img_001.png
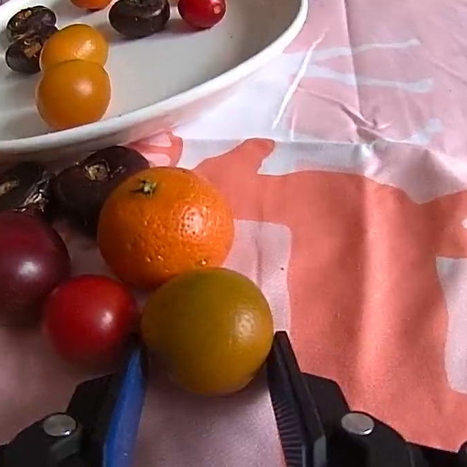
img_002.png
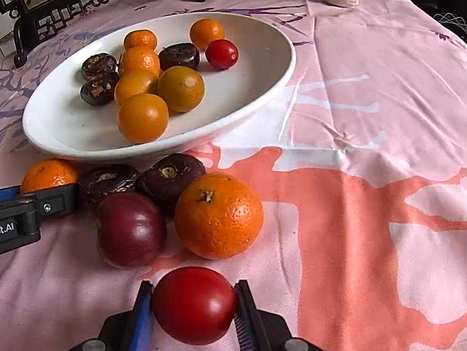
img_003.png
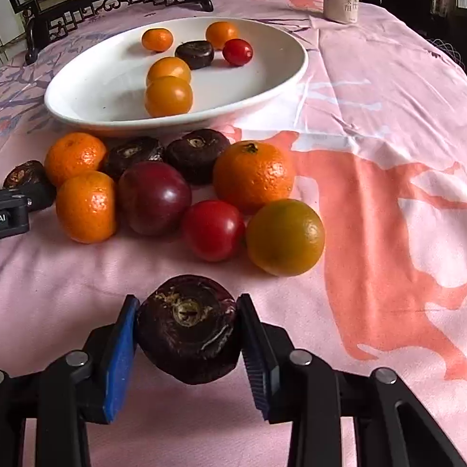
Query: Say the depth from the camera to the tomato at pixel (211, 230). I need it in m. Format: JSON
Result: {"estimate_m": 0.134}
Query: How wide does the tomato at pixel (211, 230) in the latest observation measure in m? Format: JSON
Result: {"estimate_m": 0.029}
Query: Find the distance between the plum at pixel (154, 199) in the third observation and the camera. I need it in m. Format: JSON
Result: {"estimate_m": 0.146}
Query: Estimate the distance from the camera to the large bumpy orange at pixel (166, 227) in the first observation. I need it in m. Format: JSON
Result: {"estimate_m": 0.124}
